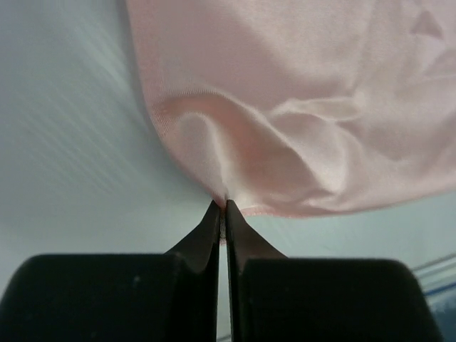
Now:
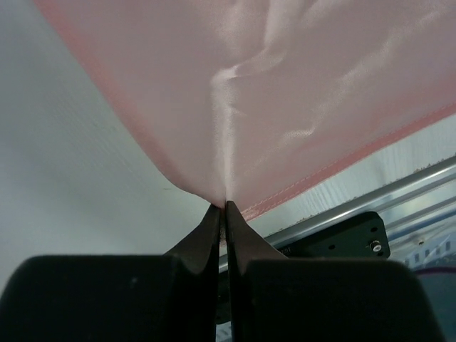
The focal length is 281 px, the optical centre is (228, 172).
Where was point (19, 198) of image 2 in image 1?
hidden
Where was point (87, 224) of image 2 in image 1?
hidden
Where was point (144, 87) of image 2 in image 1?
hidden
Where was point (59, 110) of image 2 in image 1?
hidden
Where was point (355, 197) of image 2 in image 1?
hidden
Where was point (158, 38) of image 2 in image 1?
hidden
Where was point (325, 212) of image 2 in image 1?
hidden
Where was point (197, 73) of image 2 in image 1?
hidden
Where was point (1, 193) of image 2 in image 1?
hidden
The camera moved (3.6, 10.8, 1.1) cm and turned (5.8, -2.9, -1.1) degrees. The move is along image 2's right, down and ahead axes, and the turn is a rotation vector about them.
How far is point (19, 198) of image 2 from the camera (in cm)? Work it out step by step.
In image 1: hidden, so can't triangulate
Estimated depth ~ 19.6 cm
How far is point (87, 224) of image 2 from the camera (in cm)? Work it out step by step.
In image 1: hidden, so can't triangulate
Estimated depth ~ 21.7 cm
